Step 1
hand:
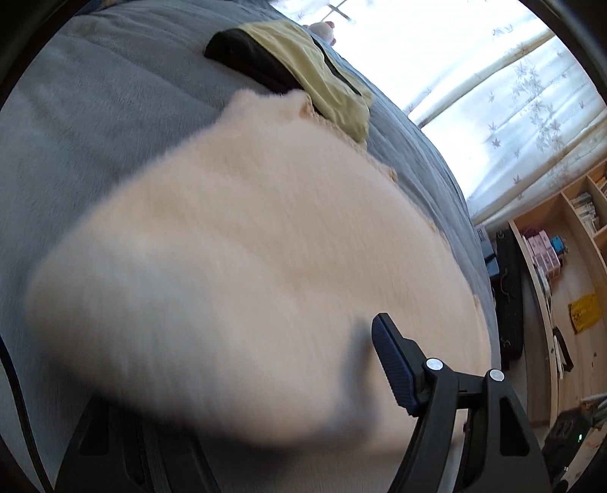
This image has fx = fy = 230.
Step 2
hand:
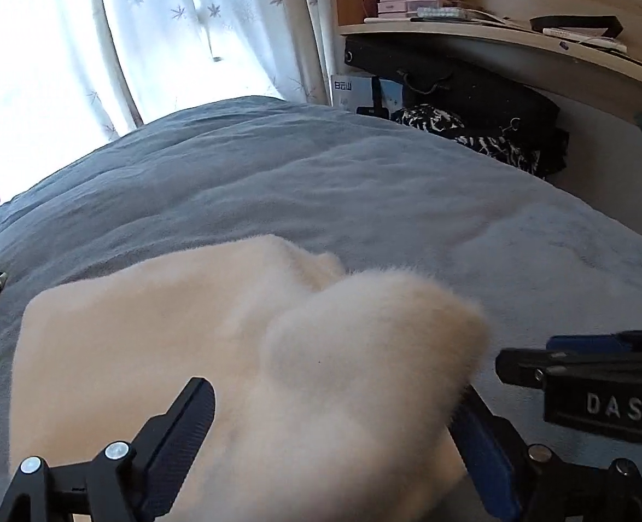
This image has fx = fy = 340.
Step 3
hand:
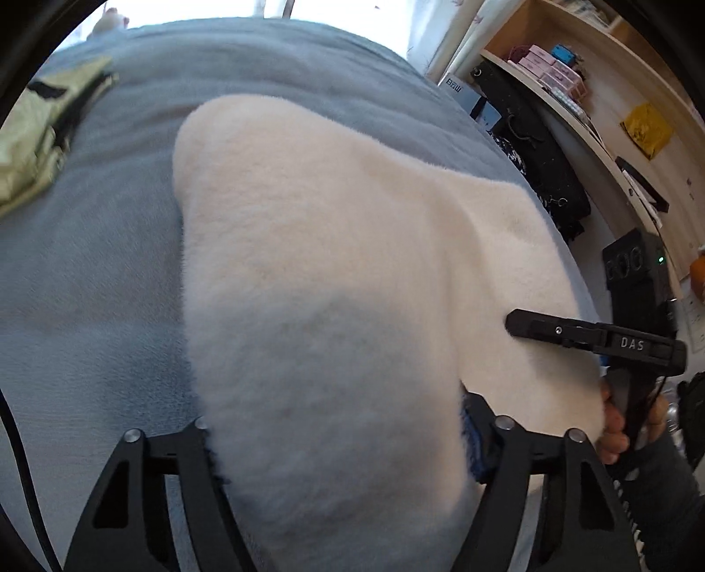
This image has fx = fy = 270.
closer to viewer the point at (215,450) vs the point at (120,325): The point at (215,450).
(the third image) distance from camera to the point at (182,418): 11 centimetres.
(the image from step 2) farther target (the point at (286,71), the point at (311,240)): The point at (286,71).
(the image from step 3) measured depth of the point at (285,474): 6 centimetres.
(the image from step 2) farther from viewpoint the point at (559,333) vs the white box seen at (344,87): The white box seen at (344,87).
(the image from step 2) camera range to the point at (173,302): 22 centimetres.
